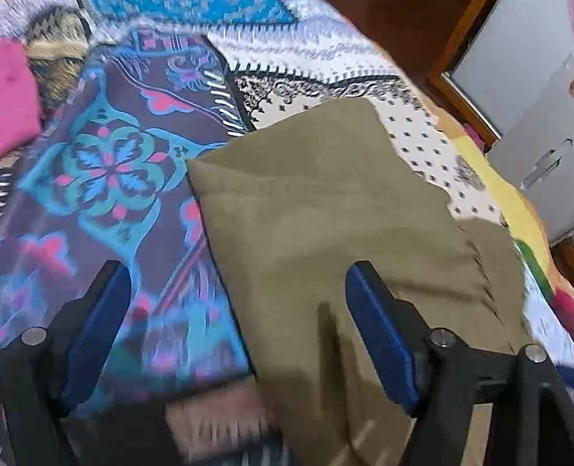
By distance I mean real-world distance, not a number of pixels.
Input: How far would I have to move to get from point (469, 322) to point (238, 42) in a straight line?
Output: ~0.300 m
Input: How far would I have to move to get from point (291, 296) to point (361, 398) in a straight line?
Output: ~0.056 m
Input: How far would I have to move to get from point (322, 82) to point (374, 5) in a straight line?
Output: ~1.769 m
Input: Estimate how far from the lens point (238, 42) is.
Output: Roughly 0.297 m.
Input: At what distance from the camera does point (72, 284) appear?
Output: Around 0.154 m.
Input: Camera-to-point (361, 398) range?
Output: Close to 0.138 m.
Input: From this vantage point, how far off is point (322, 82)?
Output: Around 0.323 m.
Input: point (291, 296) or point (374, 5) nearer to camera
Output: Point (291, 296) sits closer.
